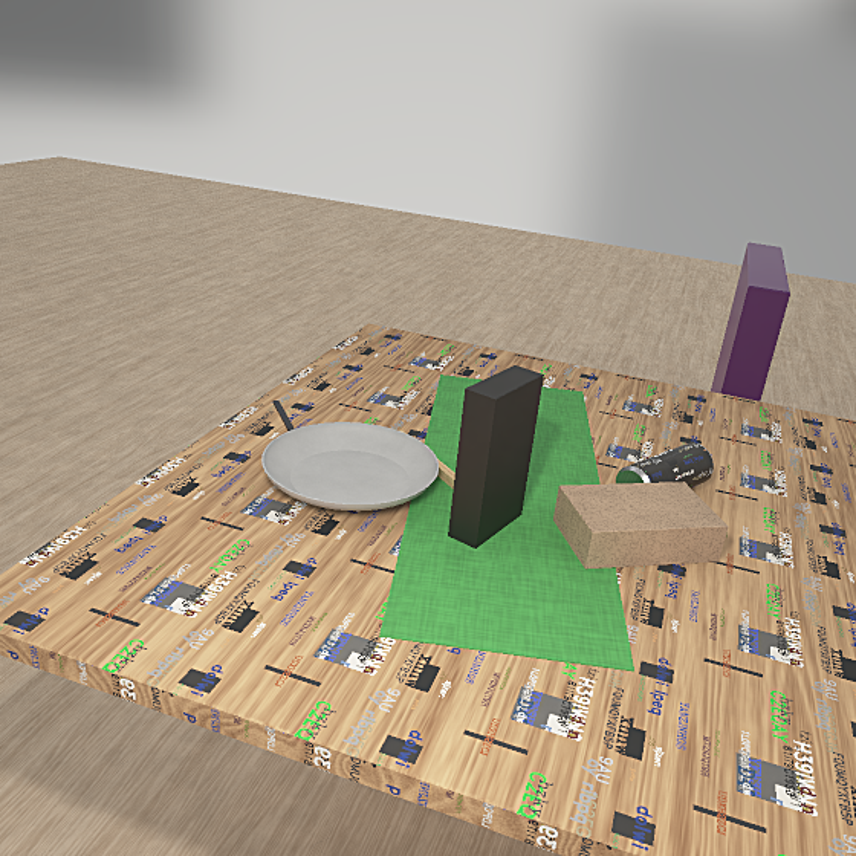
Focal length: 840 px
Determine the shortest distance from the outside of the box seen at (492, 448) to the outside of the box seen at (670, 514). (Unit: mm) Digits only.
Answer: 36
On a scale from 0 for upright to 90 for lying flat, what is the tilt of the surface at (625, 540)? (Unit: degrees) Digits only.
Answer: 0
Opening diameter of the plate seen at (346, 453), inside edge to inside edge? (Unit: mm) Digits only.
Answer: 202
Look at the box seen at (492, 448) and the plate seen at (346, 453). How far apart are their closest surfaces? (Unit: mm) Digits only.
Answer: 52
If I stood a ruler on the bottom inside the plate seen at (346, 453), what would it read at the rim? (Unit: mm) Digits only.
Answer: 24
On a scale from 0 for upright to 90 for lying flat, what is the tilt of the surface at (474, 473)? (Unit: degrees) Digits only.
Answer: 0
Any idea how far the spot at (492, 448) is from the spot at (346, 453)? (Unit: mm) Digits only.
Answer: 267
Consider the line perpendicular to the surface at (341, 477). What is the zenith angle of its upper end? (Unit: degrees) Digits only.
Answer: 0
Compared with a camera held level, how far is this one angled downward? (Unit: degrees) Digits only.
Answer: 25
